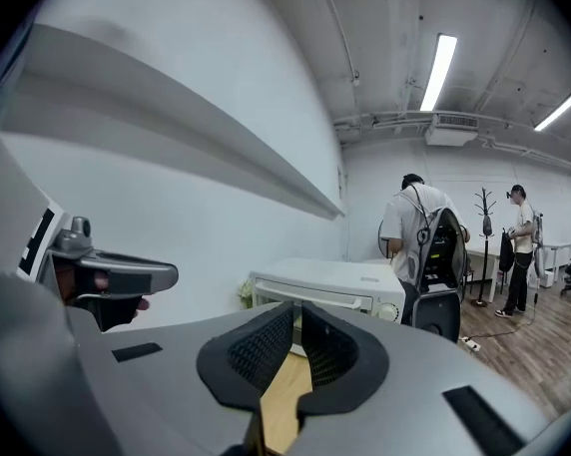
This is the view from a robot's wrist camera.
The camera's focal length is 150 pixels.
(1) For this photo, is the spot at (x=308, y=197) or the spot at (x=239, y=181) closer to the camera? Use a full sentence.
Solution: Weighing the spot at (x=308, y=197) against the spot at (x=239, y=181) for camera distance, the nearer is the spot at (x=239, y=181).
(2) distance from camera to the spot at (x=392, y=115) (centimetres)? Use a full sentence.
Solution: The z-distance from the camera to the spot at (x=392, y=115) is 187.9 centimeters.
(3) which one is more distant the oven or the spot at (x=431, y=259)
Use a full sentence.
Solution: Comparing how far the oven and the spot at (x=431, y=259) are from the camera, the farther is the spot at (x=431, y=259).
